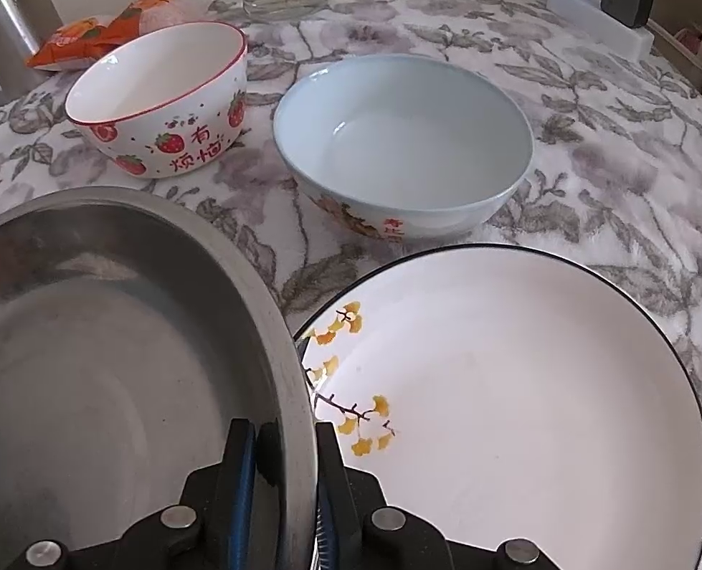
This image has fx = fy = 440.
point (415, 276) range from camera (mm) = 171
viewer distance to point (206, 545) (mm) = 68
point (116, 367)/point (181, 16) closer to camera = point (116, 367)
